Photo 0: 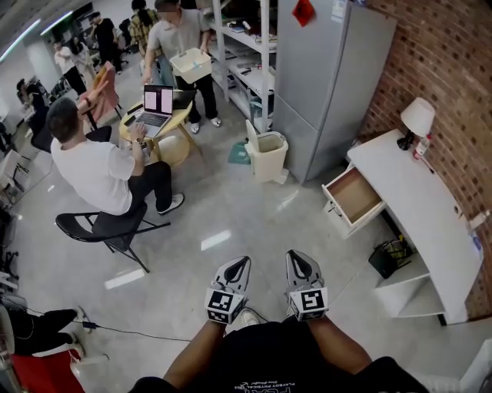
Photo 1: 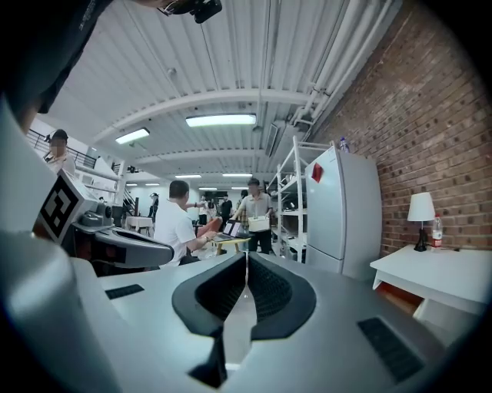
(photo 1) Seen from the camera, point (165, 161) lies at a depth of 3.5 m.
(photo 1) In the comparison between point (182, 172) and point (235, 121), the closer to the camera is point (235, 121).
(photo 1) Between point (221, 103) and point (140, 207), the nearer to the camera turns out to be point (221, 103).
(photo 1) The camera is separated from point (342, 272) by 0.6 m.
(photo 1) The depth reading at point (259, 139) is 2.8 m.
